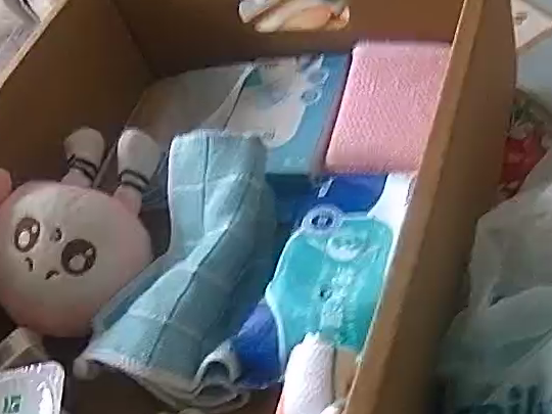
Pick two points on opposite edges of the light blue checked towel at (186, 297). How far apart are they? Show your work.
Physical size ≈ 14.2 cm
Opposite edges: (155, 394), (238, 135)
Apparent size = sqrt((238 - 155)^2 + (394 - 135)^2) = 272 px
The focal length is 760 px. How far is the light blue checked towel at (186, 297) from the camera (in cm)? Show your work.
Distance from the camera = focal length * physical size / apparent size = 760 * 14.2 / 272 = 39.7 cm
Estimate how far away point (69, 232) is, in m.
0.388
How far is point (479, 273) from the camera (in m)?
0.304
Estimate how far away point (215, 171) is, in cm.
39.2
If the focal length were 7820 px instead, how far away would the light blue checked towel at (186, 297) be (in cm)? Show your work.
Distance from the camera = focal length * physical size / apparent size = 7820 * 14.2 / 272 = 408.2 cm
